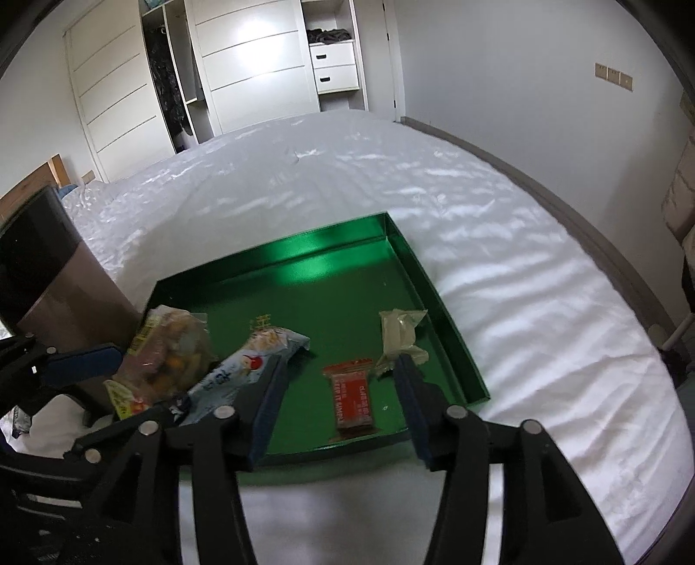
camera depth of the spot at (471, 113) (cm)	170.8
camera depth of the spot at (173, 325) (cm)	17.5
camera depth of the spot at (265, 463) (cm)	13.7
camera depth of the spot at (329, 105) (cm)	175.5
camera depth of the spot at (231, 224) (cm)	37.3
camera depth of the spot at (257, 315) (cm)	25.2
